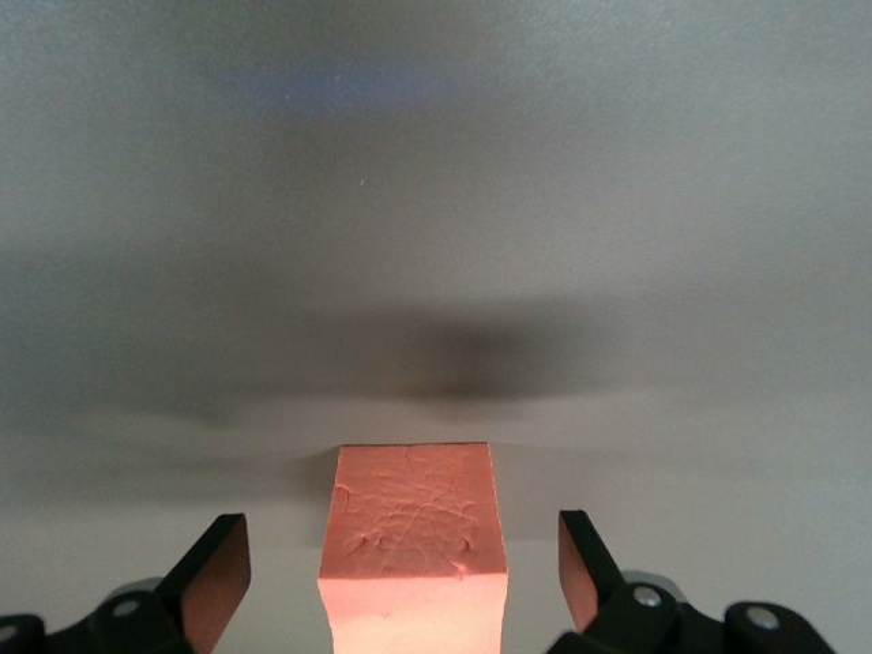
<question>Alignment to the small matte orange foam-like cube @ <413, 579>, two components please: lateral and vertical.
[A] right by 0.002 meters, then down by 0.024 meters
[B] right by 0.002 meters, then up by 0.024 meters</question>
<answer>A</answer>
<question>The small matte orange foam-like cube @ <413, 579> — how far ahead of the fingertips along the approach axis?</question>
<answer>0.006 meters</answer>
